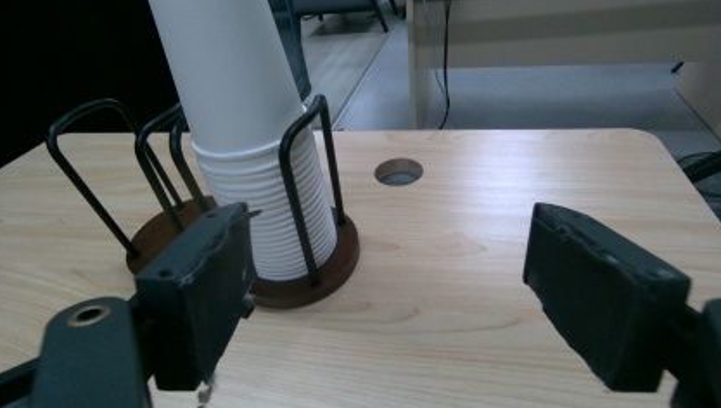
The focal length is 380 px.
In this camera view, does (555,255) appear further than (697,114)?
No

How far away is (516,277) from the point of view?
0.266 metres

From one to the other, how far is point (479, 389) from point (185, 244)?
0.643 feet

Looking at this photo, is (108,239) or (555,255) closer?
(555,255)

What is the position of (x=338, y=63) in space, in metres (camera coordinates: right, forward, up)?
(-0.154, 2.576, 0.968)

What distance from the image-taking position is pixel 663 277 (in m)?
0.061

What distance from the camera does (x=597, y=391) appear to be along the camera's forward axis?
202mm

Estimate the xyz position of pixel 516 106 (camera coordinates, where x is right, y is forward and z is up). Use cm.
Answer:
(75.5, 182.0, 47.4)

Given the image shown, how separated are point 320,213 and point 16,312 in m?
0.268

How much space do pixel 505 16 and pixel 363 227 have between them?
125.2 cm

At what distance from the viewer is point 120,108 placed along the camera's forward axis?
30.0 cm

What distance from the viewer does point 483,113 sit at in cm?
180.3

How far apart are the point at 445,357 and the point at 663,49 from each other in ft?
4.928

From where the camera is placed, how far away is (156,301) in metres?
0.062

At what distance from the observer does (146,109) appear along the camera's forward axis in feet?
4.858

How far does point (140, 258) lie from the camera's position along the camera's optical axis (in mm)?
314

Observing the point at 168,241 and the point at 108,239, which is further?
the point at 108,239
